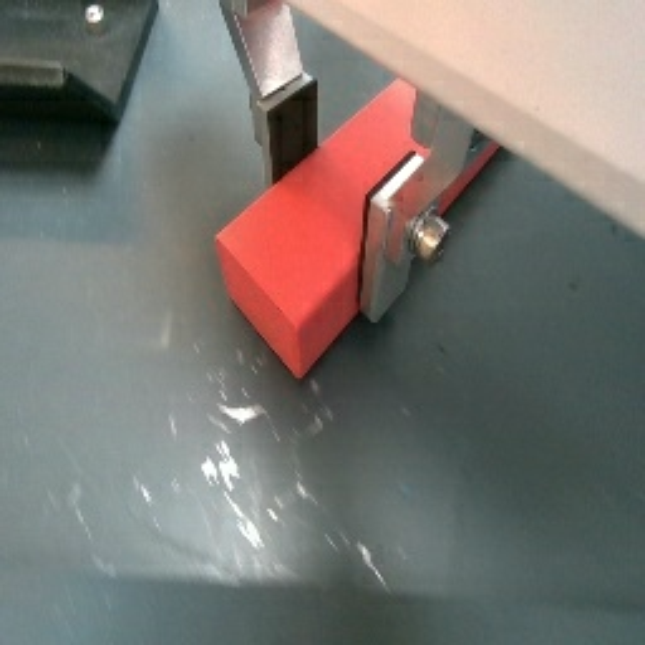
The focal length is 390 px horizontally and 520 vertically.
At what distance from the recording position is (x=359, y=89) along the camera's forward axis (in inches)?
7.93

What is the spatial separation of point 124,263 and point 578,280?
0.596ft

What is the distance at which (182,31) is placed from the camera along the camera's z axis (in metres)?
0.217

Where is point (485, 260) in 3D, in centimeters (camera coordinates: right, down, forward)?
(7.0, -1.9, 16.1)

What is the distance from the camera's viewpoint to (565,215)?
172 millimetres

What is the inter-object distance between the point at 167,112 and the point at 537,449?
0.192 meters

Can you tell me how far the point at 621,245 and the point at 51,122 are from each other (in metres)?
0.259

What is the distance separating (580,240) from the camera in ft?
0.546

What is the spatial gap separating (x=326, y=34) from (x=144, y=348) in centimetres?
16.7

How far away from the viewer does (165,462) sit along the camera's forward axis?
4.91 inches

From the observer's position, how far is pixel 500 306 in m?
0.152

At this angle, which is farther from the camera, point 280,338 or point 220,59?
point 220,59

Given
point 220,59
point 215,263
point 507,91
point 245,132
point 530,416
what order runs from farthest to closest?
point 220,59 → point 245,132 → point 215,263 → point 530,416 → point 507,91

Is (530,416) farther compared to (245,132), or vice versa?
(245,132)

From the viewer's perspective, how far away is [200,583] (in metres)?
0.112

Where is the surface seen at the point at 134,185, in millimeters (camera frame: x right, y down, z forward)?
(-79, -45, 170)

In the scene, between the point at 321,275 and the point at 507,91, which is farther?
the point at 321,275

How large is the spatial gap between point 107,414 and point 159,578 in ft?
0.147

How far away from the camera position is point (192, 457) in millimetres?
126

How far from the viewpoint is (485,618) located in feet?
0.351

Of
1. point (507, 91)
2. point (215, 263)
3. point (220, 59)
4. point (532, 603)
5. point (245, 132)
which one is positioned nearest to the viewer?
point (507, 91)

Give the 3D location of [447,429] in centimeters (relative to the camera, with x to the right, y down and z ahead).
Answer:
(4.4, 2.7, 13.2)

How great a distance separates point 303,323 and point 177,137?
10.7cm
